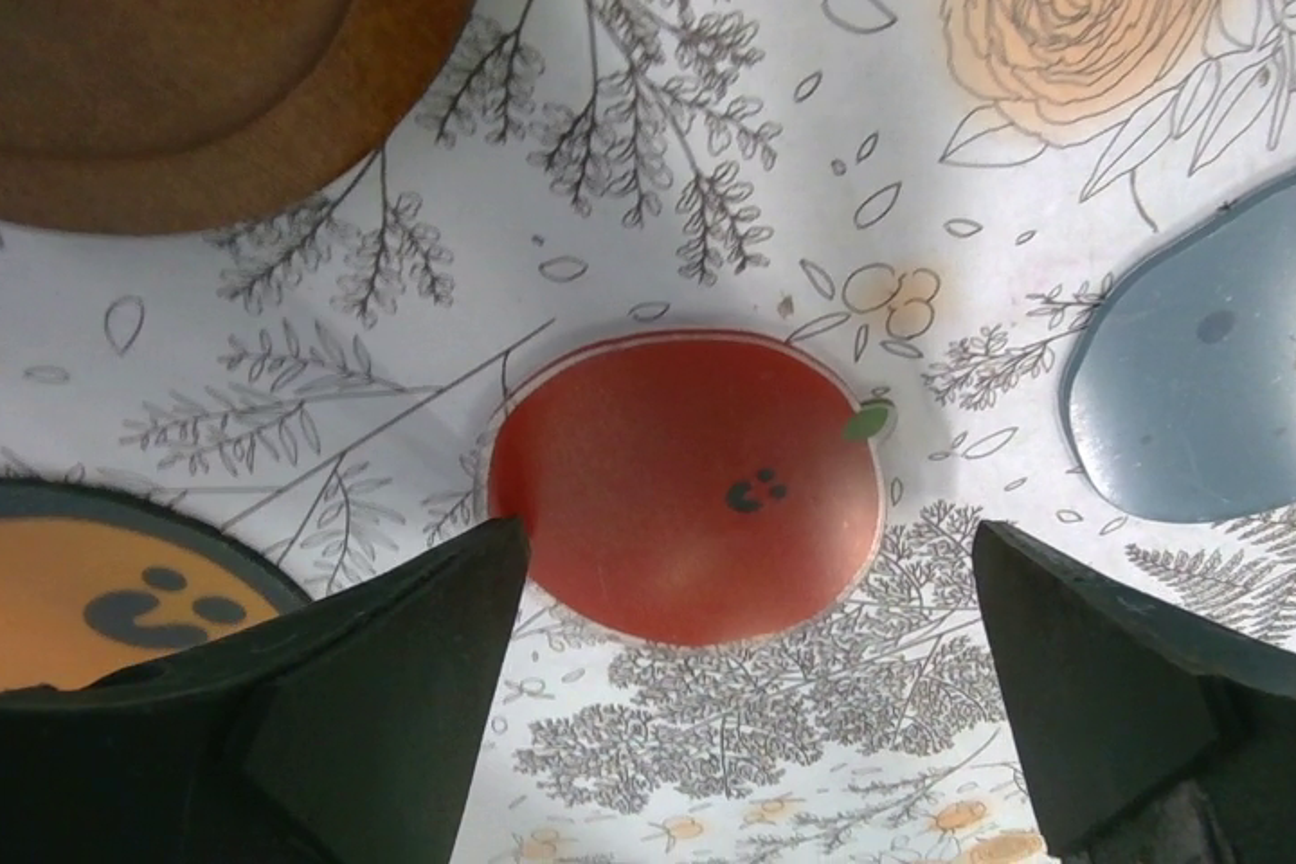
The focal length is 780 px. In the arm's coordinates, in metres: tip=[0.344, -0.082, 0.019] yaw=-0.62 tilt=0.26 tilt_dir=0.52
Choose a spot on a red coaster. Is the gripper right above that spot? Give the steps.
Red coaster: pixel (683, 486)
Where the gripper would land: (741, 505)
Gap right in the picture ≈ -0.011 m
Gap up in the picture ≈ 0.005 m
Picture right, in the arm's axes = (cos(yaw), sin(yaw)) = (cos(-0.62), sin(-0.62)) = (0.814, -0.581)
Picture up, in the arm's axes = (-sin(yaw), cos(yaw)) = (0.581, 0.814)
Move = gap right · picture right + gap up · picture up = -0.011 · (0.814, -0.581) + 0.005 · (0.581, 0.814) = (-0.006, 0.010) m
New position = tip + move = (0.344, -0.082) + (-0.006, 0.010) = (0.338, -0.072) m
Distance to move = √((-0.006)² + 0.010²) = 0.012 m
Lined up (within 0.02 m)? 0.012 < 0.02, so yes
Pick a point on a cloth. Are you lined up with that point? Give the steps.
Cloth: pixel (711, 198)
Where the gripper would land: (741, 505)
Gap right in the picture ≈ -0.005 m
Gap up in the picture ≈ 0.063 m
Picture right, in the arm's axes = (cos(yaw), sin(yaw)) = (cos(-0.62), sin(-0.62)) = (0.814, -0.581)
Picture up, in the arm's axes = (-sin(yaw), cos(yaw)) = (0.581, 0.814)
Move = gap right · picture right + gap up · picture up = -0.005 · (0.814, -0.581) + 0.063 · (0.581, 0.814) = (0.033, 0.054) m
New position = tip + move = (0.344, -0.082) + (0.033, 0.054) = (0.377, -0.028) m
Distance to move = √(0.033² + 0.054²) = 0.063 m
Lined up (within 0.02 m)? 0.063 ≥ 0.02, so no
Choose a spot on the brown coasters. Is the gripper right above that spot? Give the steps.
Brown coasters: pixel (171, 90)
Where the gripper would land: (741, 505)
Gap right in the picture ≈ -0.069 m
Gap up in the picture ≈ 0.082 m
Picture right, in the arm's axes = (cos(yaw), sin(yaw)) = (cos(-0.62), sin(-0.62)) = (0.814, -0.581)
Picture up, in the arm's axes = (-sin(yaw), cos(yaw)) = (0.581, 0.814)
Move = gap right · picture right + gap up · picture up = -0.069 · (0.814, -0.581) + 0.082 · (0.581, 0.814) = (-0.009, 0.107) m
New position = tip + move = (0.344, -0.082) + (-0.009, 0.107) = (0.335, 0.025) m
Distance to move = √((-0.009)² + 0.107²) = 0.107 m
Lined up (within 0.02 m)? 0.107 ≥ 0.02, so no
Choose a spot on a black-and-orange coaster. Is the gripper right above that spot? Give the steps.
Black-and-orange coaster: pixel (99, 603)
Where the gripper would land: (741, 505)
Gap right in the picture ≈ -0.131 m
Gap up in the picture ≈ -0.018 m
Picture right, in the arm's axes = (cos(yaw), sin(yaw)) = (cos(-0.62), sin(-0.62)) = (0.814, -0.581)
Picture up, in the arm's axes = (-sin(yaw), cos(yaw)) = (0.581, 0.814)
Move = gap right · picture right + gap up · picture up = -0.131 · (0.814, -0.581) + (-0.018) · (0.581, 0.814) = (-0.117, 0.061) m
New position = tip + move = (0.344, -0.082) + (-0.117, 0.061) = (0.227, -0.021) m
Distance to move = √((-0.117)² + 0.061²) = 0.132 m
Lined up (within 0.02 m)? 0.132 ≥ 0.02, so no
